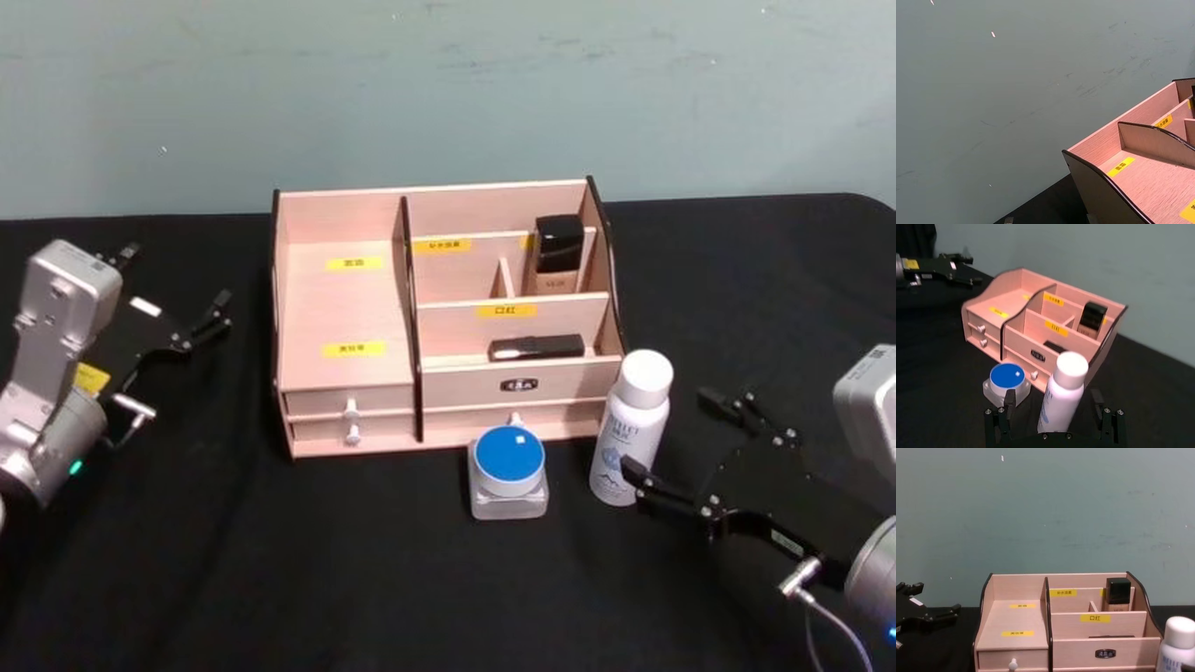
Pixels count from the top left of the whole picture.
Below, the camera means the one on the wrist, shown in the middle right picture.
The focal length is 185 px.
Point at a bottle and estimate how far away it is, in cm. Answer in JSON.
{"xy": [1061, 397], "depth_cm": 20.2}
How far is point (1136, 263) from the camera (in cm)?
46.0
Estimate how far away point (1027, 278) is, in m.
0.470
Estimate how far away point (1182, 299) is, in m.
0.434
